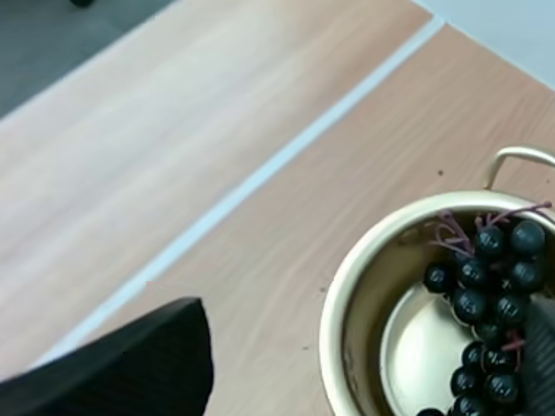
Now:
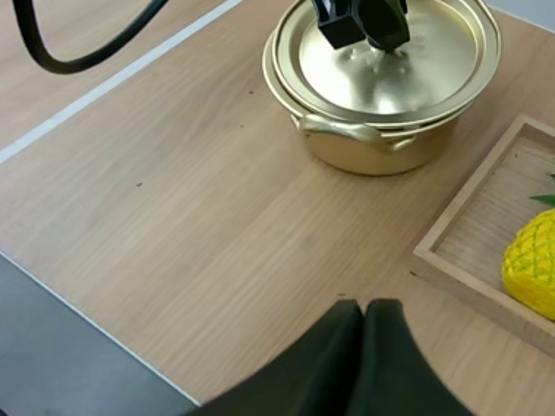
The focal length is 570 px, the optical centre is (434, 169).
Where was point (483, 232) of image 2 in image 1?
out of view
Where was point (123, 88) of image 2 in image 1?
[184, 265]
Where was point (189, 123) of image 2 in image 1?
[249, 335]
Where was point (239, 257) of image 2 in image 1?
out of view
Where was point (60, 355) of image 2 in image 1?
hidden
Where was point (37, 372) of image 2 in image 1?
hidden
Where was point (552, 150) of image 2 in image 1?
out of view
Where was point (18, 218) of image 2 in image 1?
out of view
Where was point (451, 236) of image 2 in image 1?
out of view
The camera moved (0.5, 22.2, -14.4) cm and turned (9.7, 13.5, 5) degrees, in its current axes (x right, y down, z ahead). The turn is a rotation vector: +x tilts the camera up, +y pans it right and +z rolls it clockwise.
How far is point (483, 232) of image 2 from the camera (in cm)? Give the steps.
Same point in image 1: out of view, so can't triangulate
Estimated depth ≈ 40.2 cm
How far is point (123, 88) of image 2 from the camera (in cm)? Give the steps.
Same point in image 1: (184, 265)
Lens distortion: small
With the camera's turn undone = (184, 265) rotated by (-9.7, -13.5, -5) degrees = (-1, 425)
Shift in y = 425 - 88 = 337 px
Pixels from centre = 425 - 169 = 256 px
Depth = (focal length × move down - pixels from centre × move ahead) / shift = (570 × 22.2 - 256 × (-14.4)) / 337 = (12654 - (-3686.4)) / 337 = 16340.4 / 337 = 48.5 cm
